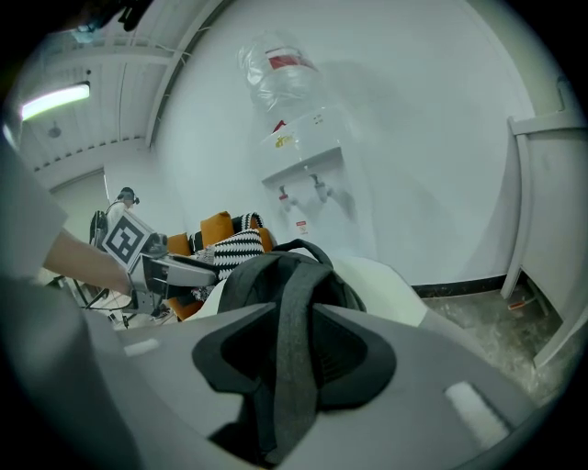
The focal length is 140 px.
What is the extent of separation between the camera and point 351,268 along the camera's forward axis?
241 millimetres

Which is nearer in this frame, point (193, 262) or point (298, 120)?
point (193, 262)

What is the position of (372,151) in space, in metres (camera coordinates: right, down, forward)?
(0.307, -0.329, 0.450)

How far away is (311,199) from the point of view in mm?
359

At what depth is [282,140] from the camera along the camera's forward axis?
0.31 m

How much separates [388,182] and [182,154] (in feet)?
6.39

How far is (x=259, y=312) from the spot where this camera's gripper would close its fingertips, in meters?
0.02

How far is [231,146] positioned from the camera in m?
0.81

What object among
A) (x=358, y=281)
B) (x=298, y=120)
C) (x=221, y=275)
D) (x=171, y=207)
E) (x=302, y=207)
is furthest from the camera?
(x=171, y=207)

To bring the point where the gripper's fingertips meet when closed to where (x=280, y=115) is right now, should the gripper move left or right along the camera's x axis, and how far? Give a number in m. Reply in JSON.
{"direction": "left", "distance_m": 0.032}

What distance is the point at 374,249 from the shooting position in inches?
12.43

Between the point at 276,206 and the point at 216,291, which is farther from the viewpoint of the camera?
the point at 216,291

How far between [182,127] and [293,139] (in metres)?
1.74

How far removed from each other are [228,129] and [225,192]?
463 millimetres

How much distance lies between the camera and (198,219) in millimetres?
1425

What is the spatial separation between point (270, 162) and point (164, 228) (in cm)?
298.2

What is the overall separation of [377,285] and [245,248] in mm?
648

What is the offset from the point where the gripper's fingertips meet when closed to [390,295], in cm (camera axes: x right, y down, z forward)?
(16.3, 4.2, 7.9)

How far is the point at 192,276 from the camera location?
0.607 feet

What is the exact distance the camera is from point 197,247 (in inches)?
62.83

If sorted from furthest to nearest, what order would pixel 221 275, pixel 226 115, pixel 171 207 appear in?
pixel 171 207
pixel 226 115
pixel 221 275

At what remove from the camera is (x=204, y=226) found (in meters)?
1.03

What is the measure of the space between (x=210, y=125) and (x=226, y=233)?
89.0 centimetres

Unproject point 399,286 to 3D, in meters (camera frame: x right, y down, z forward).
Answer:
(0.177, 0.086, 0.193)

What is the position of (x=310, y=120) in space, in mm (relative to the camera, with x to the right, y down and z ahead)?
(37, -259, 258)

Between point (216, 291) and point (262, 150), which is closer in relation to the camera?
point (262, 150)

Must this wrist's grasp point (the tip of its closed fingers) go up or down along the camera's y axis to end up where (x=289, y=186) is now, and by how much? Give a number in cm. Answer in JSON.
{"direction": "up", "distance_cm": 18.7}
